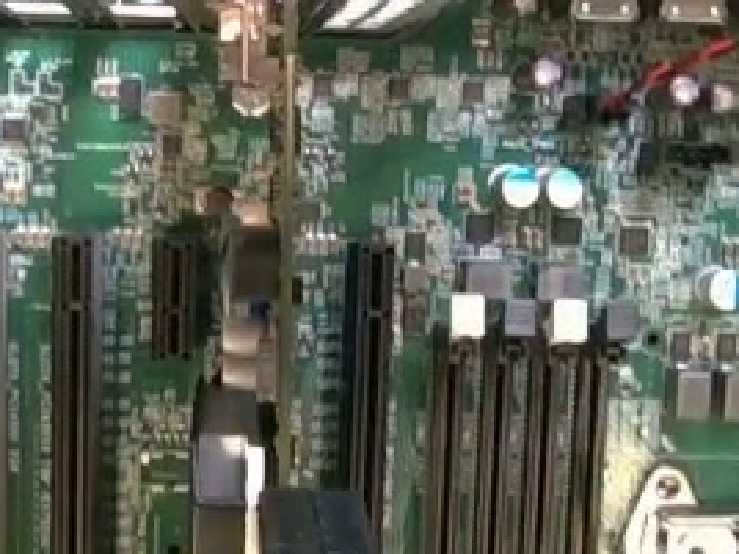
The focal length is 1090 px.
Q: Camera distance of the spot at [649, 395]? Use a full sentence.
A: From the lens, the spot at [649, 395] is about 245 millimetres away.
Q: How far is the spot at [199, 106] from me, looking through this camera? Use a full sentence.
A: The spot at [199, 106] lies at roughly 225 millimetres from the camera.
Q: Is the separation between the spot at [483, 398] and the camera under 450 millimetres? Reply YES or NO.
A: YES.
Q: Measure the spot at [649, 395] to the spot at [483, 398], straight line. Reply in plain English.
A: Straight-line distance, the spot at [649, 395] to the spot at [483, 398]: 37 millimetres.
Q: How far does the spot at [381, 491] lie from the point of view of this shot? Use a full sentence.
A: The estimated depth of the spot at [381, 491] from the camera is 235 millimetres.
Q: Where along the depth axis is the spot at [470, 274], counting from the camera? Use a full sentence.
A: In this image, the depth of the spot at [470, 274] is roughly 233 millimetres.
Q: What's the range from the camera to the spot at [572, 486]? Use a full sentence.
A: The camera sees the spot at [572, 486] at a depth of 241 millimetres.
